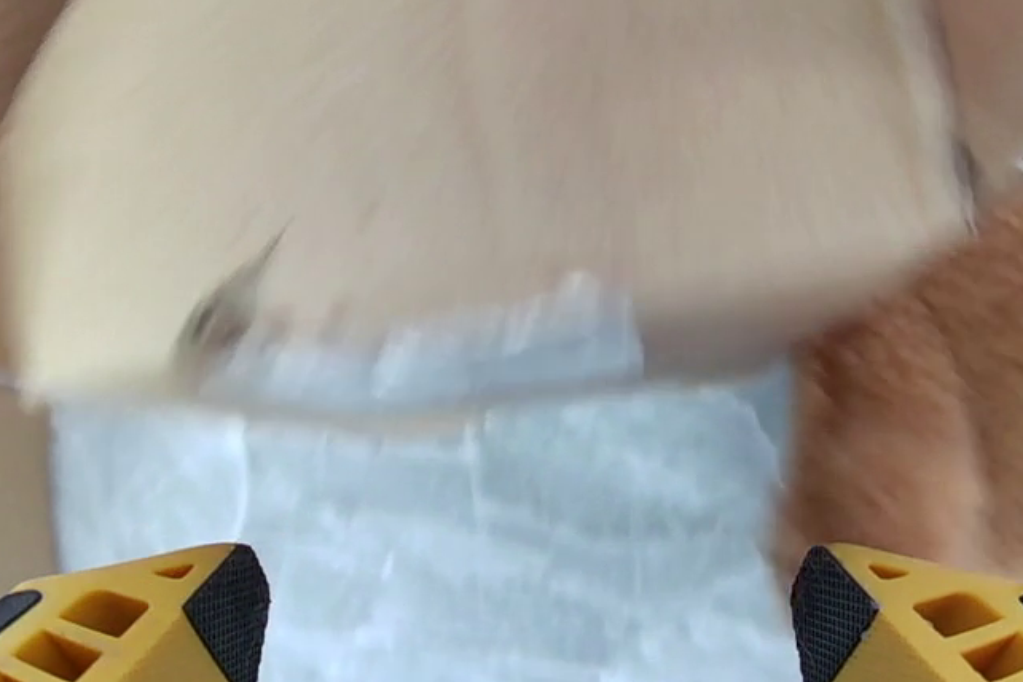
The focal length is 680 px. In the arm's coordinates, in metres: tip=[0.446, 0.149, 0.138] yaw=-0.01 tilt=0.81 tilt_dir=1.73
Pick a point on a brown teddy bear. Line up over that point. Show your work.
Brown teddy bear: pixel (972, 415)
Spot straight below the gripper: (602, 520)
Offset right in the image ≈ 0.087 m
Offset up in the image ≈ 0.022 m
Image right, in the arm's axes = (cos(yaw), sin(yaw)) = (cos(-0.01), sin(-0.01)) = (1.000, -0.010)
Image up, in the arm's axes = (-sin(yaw), cos(yaw)) = (0.010, 1.000)
Move = offset right × image right + offset up × image up = 0.087 × (1.000, -0.010) + 0.022 × (0.010, 1.000) = (0.087, 0.021) m
Target = tip + move = (0.446, 0.149) + (0.087, 0.021) = (0.533, 0.170) m
Length of the move = √(0.087² + 0.021²) = 0.089 m
Lined up before the move (within 0.02 m)? 0.089 ≥ 0.02, so no
